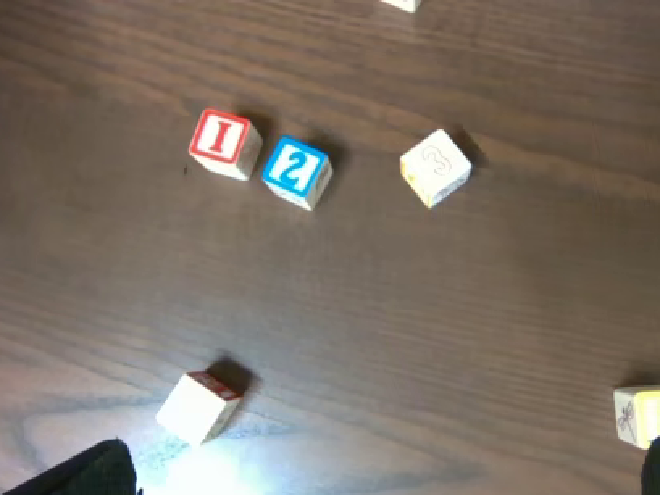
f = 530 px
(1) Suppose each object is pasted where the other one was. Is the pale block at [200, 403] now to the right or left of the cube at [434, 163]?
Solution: Right.
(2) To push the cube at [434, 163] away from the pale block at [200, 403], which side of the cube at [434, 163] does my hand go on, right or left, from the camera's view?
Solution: Left.
